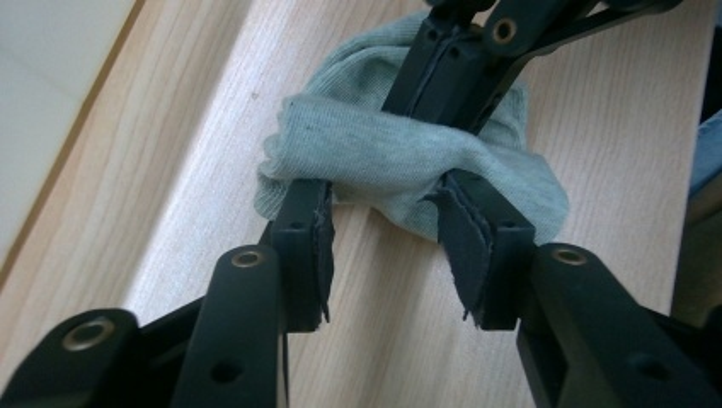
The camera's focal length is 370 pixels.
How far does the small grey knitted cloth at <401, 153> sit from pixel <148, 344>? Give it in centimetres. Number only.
6.1
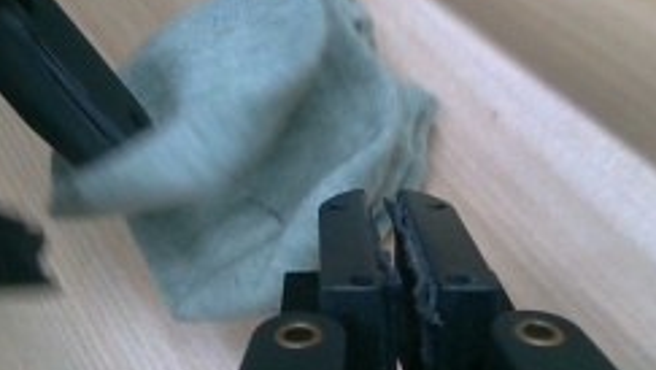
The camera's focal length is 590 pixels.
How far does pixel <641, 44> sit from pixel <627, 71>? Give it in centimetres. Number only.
0.9
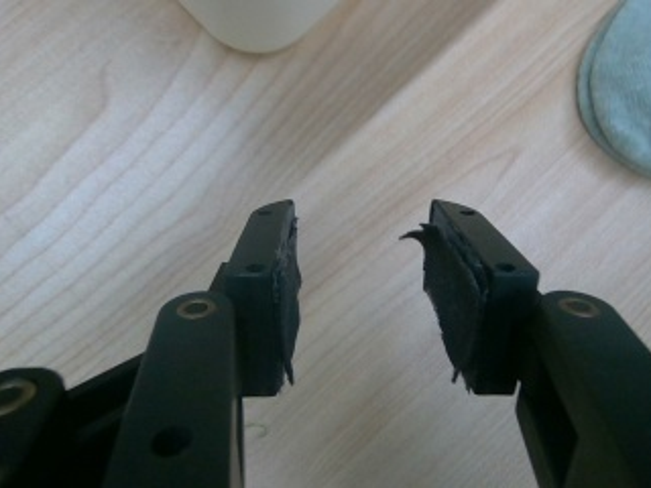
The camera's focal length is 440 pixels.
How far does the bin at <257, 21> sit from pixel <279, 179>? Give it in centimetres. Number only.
5.7
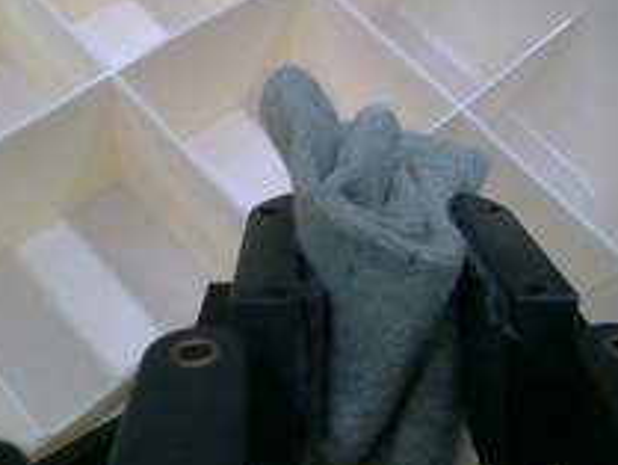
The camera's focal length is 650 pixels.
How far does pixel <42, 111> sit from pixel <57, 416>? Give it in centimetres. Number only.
7.3
